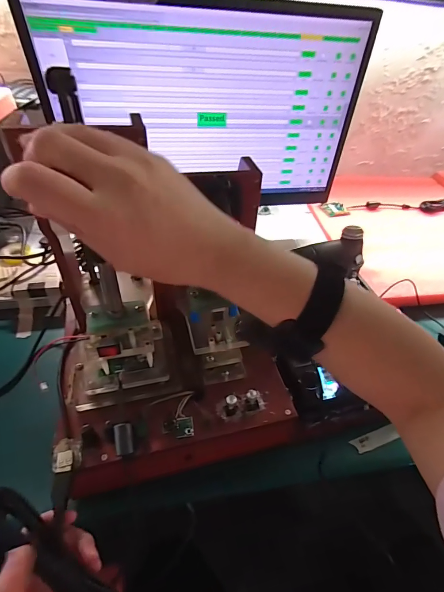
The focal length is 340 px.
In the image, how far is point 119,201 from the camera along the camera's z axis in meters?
0.192

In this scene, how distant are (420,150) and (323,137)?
0.503 meters

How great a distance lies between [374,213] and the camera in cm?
82.4

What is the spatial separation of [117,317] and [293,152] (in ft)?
1.498

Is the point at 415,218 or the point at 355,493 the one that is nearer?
the point at 355,493

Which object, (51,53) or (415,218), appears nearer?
(51,53)

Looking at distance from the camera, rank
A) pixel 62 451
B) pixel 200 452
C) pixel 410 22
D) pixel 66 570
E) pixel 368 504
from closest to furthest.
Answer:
pixel 66 570 < pixel 62 451 < pixel 200 452 < pixel 368 504 < pixel 410 22

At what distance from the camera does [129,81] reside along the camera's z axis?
1.731 ft

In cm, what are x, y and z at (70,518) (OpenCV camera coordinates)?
(-13.3, 19.7, 29.1)

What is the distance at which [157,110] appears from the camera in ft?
1.827

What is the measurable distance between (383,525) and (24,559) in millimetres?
411

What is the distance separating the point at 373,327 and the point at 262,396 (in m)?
0.185

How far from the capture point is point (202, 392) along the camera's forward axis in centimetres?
38.4

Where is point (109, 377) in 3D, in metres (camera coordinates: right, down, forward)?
(-0.123, 0.090, 0.372)

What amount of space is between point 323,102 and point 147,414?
0.558 meters

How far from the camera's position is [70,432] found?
34.2 centimetres

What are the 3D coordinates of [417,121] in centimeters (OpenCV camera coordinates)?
(49.8, -43.9, 86.2)

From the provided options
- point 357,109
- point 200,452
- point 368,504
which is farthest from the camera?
point 357,109

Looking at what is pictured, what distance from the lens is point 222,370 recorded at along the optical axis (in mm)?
403

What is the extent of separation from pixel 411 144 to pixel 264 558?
3.281 feet

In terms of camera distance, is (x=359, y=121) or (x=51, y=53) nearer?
(x=51, y=53)

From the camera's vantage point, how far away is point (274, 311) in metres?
0.236

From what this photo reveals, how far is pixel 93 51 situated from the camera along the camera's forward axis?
1.623 feet
